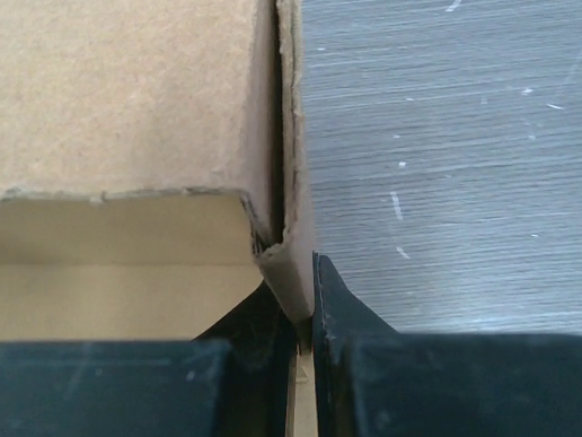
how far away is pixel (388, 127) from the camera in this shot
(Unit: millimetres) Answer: about 260 mm
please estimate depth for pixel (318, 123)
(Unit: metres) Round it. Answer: about 0.27 m
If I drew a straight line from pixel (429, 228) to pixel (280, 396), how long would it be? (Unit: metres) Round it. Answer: about 0.18 m
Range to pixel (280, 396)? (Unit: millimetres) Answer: about 89 mm
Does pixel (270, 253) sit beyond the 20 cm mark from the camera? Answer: nope
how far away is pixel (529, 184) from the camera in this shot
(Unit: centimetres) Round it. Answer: about 24 cm
